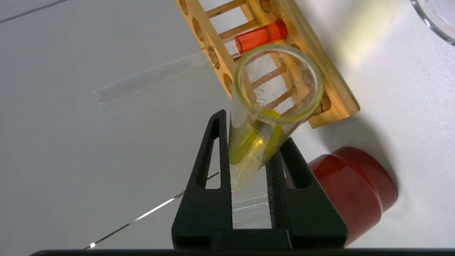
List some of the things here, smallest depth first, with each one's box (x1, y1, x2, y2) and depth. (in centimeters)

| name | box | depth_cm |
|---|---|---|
| glass test tube | [94, 19, 287, 107] | 18.4 |
| red jar | [309, 147, 397, 245] | 19.7 |
| wooden test tube rack | [175, 0, 359, 128] | 19.9 |

